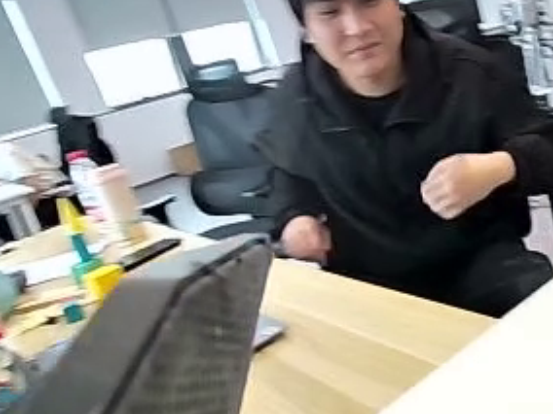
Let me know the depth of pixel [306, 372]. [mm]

642 mm.

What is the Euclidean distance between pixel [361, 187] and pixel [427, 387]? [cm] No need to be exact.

54 cm.

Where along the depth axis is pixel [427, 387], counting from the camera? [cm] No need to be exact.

52 cm.

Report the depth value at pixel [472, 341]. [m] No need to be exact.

0.58 m.

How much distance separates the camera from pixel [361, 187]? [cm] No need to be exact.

102 cm.

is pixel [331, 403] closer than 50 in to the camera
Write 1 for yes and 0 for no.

1

